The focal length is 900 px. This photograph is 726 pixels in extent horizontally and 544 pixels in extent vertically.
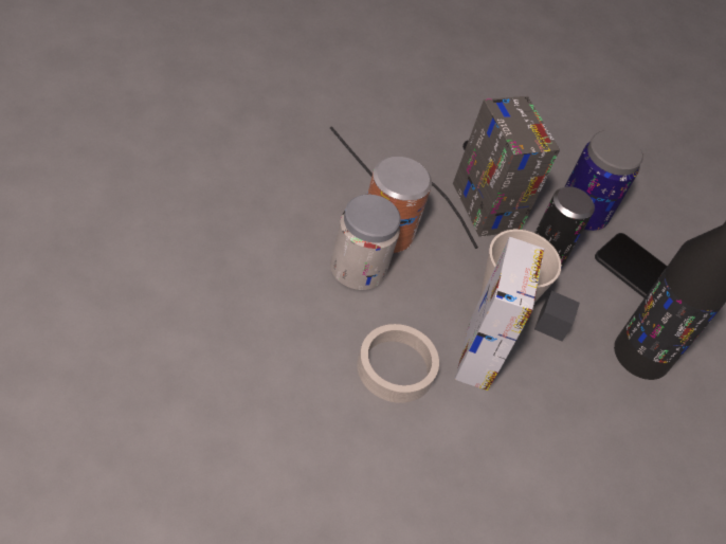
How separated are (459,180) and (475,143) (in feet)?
0.247

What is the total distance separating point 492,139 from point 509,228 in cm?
13.9

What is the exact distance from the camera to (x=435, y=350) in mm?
1052

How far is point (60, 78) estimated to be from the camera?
125.4 centimetres

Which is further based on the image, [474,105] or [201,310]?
[474,105]

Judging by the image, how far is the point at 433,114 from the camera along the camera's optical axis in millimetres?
1350

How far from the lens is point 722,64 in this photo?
1577mm

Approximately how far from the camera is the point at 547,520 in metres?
0.969

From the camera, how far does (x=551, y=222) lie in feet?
3.615

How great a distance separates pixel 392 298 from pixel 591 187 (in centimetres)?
31.5

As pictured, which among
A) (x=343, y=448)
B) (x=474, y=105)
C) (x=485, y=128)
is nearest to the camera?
(x=343, y=448)

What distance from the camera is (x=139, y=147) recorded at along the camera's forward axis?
1.200 metres

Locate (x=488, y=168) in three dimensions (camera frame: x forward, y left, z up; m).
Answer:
(1.158, -0.163, 0.134)

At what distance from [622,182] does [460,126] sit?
27.8 centimetres

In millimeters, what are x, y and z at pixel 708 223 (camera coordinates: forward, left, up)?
(1311, -510, 71)

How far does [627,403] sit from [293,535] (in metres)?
0.442

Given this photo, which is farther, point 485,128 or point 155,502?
point 485,128

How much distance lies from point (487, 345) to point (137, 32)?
28.92 inches

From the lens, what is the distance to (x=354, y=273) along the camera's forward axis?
1.088m

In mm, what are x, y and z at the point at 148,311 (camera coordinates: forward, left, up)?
(1043, 248, -46)

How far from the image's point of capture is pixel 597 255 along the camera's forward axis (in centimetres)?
121.8

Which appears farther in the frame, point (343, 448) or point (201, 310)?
point (201, 310)

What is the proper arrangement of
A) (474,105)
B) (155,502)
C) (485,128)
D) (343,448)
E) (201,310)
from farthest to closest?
(474,105), (485,128), (201,310), (343,448), (155,502)
